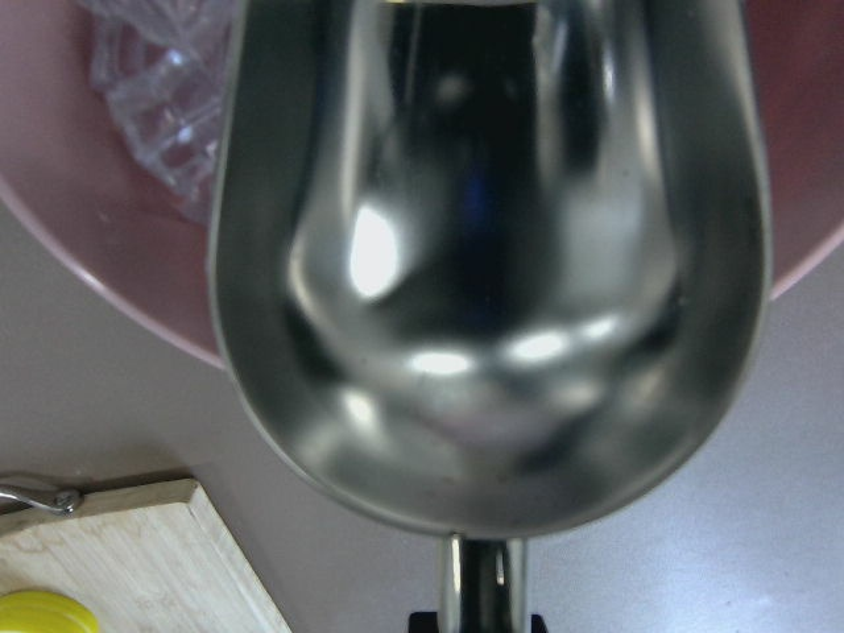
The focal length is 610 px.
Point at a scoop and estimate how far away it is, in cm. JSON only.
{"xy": [488, 265], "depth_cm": 11.9}
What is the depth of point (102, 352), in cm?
26.5
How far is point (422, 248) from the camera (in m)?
0.119
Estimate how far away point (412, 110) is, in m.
0.118
